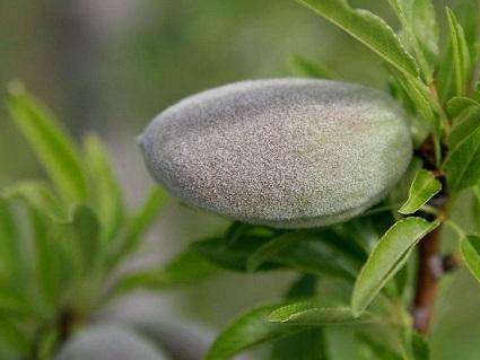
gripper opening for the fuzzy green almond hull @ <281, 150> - 2 cm
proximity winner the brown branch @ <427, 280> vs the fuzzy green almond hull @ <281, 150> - the fuzzy green almond hull
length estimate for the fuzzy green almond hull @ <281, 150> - 3 cm
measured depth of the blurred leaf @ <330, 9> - 17 cm
